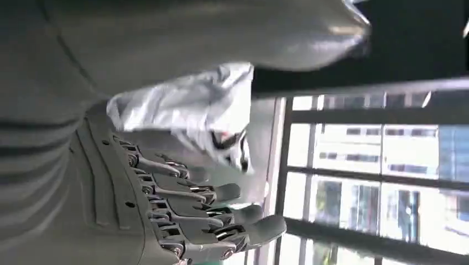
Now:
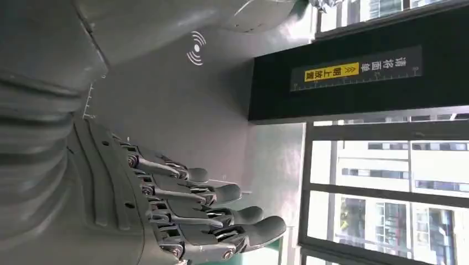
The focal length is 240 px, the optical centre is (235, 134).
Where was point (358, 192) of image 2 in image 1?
[335, 175]
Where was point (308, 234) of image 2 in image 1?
[284, 214]
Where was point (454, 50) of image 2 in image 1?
[402, 29]
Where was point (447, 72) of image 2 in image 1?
[395, 50]
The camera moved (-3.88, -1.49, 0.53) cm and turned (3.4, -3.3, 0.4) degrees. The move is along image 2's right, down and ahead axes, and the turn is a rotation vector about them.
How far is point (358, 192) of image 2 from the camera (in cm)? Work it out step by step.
Same point in image 1: (335, 175)
Lens distortion: small
With the camera's turn undone = (335, 175) rotated by (-3.4, 3.3, -0.4) degrees = (353, 190)
Disparity in x = 353 − 358 = -5 px, too small to triangulate
Depth ≈ 181.9 cm
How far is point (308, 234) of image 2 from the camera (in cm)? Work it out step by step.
Same point in image 1: (284, 214)
Lens distortion: small
With the camera's turn undone = (284, 214) rotated by (-3.4, 3.3, -0.4) degrees = (300, 231)
Disparity in x = 300 − 308 = -8 px, too small to triangulate
Depth ≈ 191.1 cm
